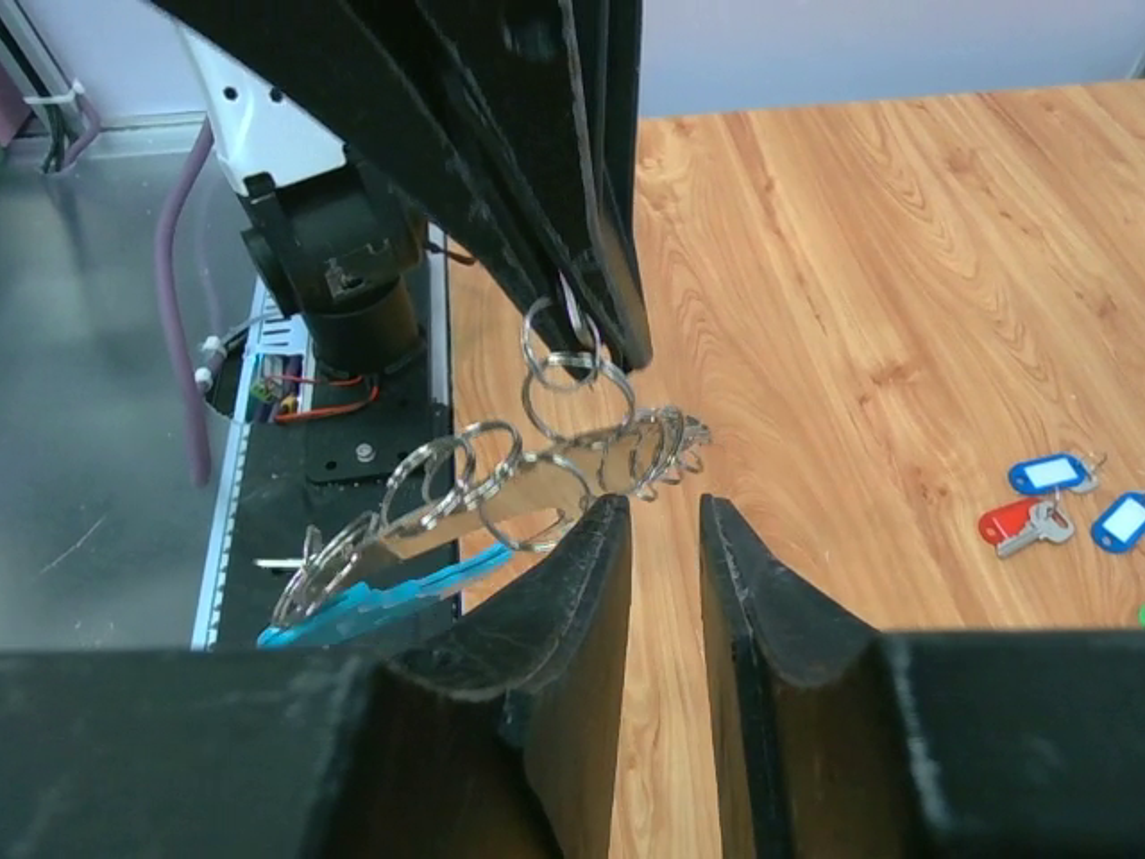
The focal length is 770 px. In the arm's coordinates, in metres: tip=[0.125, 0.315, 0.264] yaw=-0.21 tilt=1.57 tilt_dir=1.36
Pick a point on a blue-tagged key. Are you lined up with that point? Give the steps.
Blue-tagged key: at (1119, 528)
Going straight down, the gripper lands at: (632, 819)
Offset right in the picture: about 0.272 m
Offset up in the picture: about 0.153 m
Picture right, in the arm's axes = (cos(yaw), sin(yaw)) = (cos(-0.21), sin(-0.21)) = (0.978, -0.208)
Picture up, in the arm's axes = (-sin(yaw), cos(yaw)) = (0.208, 0.978)
Move = offset right * picture right + offset up * picture up = 0.272 * (0.978, -0.208) + 0.153 * (0.208, 0.978) = (0.298, 0.093) m
Goal = tip + move = (0.125, 0.315) + (0.298, 0.093) = (0.423, 0.408) m
Distance to move = sqrt(0.298^2 + 0.093^2) = 0.312 m
Lined up (within 0.02 m)? 0.312 >= 0.02, so no
